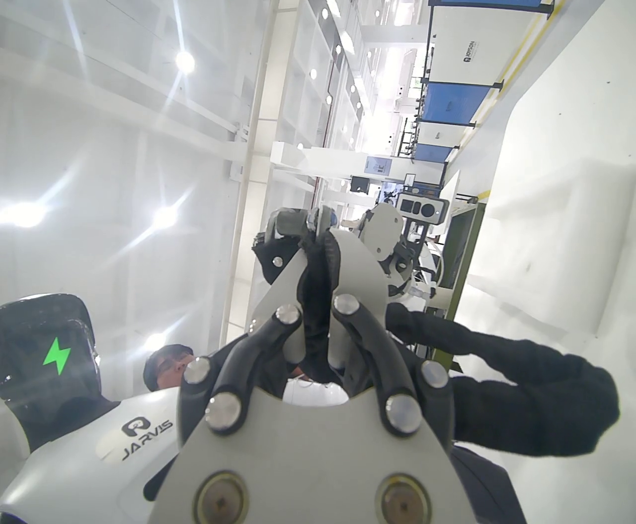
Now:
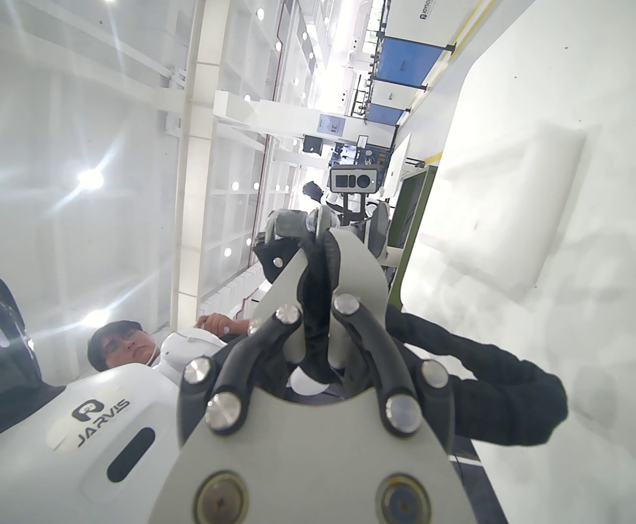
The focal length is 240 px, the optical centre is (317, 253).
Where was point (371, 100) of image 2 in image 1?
[418, 141]
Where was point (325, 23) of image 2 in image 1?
[371, 75]
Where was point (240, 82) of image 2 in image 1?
[295, 133]
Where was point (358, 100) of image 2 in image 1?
[405, 141]
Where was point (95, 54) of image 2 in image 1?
[175, 115]
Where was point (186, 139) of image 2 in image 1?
[246, 184]
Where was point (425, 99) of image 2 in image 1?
[474, 136]
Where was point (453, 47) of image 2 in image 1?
[501, 84]
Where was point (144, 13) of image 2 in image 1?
[216, 80]
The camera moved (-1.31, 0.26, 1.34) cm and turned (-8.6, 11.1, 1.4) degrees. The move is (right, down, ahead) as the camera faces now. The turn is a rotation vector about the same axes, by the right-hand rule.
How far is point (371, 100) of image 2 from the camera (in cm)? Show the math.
In image 1: (418, 141)
Lens distortion: small
With the camera's turn undone = (418, 141) rotated by (8.6, -11.1, -1.4) degrees = (370, 100)
Disparity in x = 370 - 371 = -1 px, too small to triangulate
Depth: about 441.9 cm
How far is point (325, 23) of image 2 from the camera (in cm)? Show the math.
In image 1: (371, 75)
Lens distortion: too large to triangulate
Depth: about 509.2 cm
